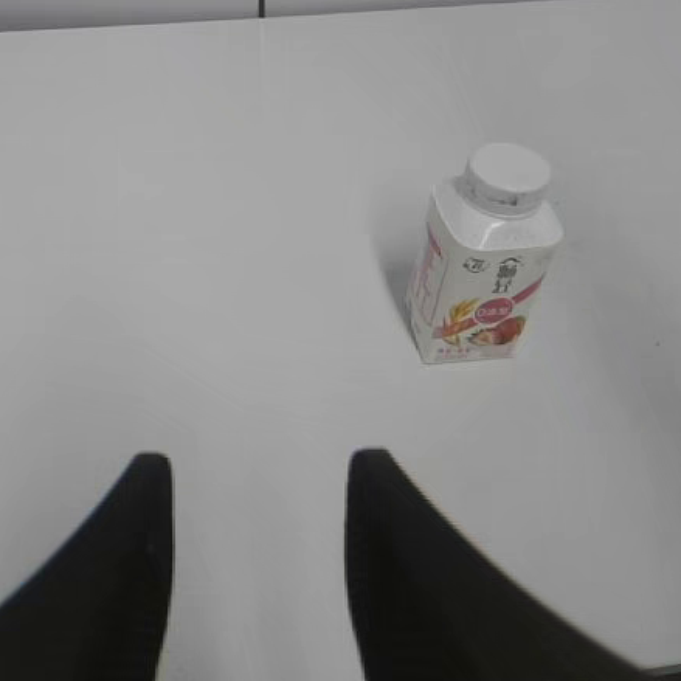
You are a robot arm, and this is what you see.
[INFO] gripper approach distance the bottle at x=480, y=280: 9.6 inches
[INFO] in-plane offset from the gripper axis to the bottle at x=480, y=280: 4.3 inches to the right, 2.1 inches down
